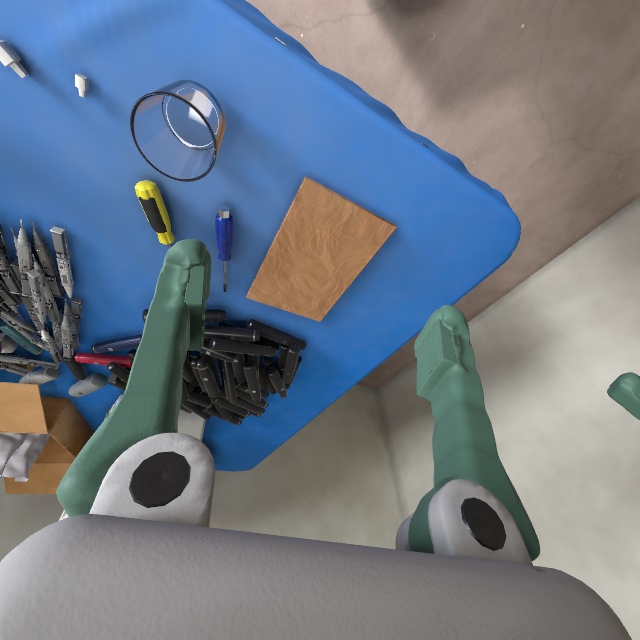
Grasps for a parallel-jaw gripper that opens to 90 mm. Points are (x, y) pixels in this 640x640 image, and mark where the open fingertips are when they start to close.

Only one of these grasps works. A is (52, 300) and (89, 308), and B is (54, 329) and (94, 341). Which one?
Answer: B

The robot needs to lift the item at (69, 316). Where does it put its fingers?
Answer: [[56, 321], [91, 330]]

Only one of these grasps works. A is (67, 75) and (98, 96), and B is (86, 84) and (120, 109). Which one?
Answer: A

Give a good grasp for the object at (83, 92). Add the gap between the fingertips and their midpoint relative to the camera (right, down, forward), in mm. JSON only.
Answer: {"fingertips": [[64, 73], [100, 99]], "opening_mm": 34, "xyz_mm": [-266, -262, 322]}

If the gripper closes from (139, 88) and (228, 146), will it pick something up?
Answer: Yes

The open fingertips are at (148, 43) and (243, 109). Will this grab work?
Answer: No

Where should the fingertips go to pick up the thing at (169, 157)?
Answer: [[159, 78], [225, 148]]

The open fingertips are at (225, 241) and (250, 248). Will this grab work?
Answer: No

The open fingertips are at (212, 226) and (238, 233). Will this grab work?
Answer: Yes

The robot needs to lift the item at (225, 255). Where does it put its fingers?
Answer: [[210, 229], [240, 234]]

